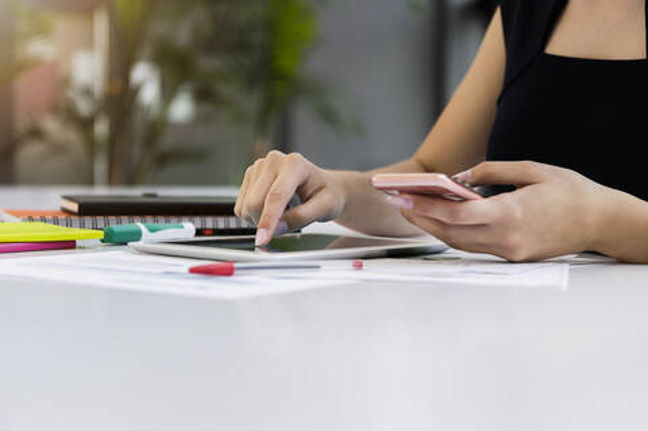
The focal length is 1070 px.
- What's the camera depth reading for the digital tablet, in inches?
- 34.3 in
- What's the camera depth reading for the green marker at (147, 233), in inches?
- 37.6 in
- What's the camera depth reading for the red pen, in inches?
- 29.3 in
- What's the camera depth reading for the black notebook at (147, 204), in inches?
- 41.4 in
